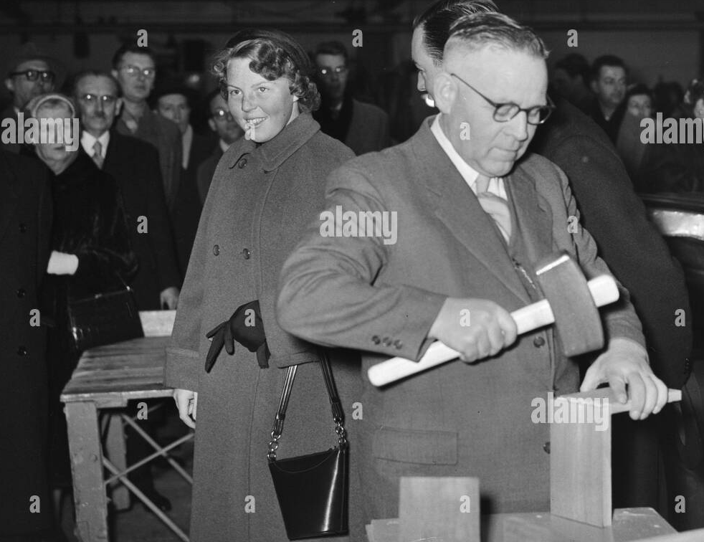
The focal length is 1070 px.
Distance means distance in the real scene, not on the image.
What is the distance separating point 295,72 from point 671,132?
2.38 metres

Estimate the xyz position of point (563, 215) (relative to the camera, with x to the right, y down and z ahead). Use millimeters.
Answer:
(400, -105, 2022)

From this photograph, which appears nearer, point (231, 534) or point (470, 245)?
point (470, 245)

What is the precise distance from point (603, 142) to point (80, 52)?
12.8 meters

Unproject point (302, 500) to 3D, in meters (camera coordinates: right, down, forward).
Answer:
(-0.12, 0.53, 2.50)

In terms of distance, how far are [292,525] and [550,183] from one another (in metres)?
1.00

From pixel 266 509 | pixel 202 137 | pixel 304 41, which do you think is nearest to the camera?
pixel 266 509

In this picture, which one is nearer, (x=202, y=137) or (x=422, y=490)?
(x=422, y=490)

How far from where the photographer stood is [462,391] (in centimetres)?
191

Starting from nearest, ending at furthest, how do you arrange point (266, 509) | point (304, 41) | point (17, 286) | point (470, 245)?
point (470, 245), point (266, 509), point (17, 286), point (304, 41)

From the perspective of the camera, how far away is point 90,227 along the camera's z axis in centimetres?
407

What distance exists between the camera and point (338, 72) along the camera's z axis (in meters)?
5.31

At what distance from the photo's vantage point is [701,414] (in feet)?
7.85

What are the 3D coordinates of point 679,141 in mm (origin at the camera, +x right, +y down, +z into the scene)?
(1620, -640, 5296)

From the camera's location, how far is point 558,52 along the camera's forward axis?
15026 millimetres

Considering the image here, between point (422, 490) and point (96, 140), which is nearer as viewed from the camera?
point (422, 490)

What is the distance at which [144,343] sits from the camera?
4.01 metres

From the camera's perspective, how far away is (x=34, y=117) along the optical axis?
4.15 metres

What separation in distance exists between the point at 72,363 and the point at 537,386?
268cm

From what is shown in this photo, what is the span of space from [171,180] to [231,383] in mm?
2864

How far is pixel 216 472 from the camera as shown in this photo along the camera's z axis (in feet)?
9.13

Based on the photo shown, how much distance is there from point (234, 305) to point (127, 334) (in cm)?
139

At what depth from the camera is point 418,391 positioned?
6.27ft
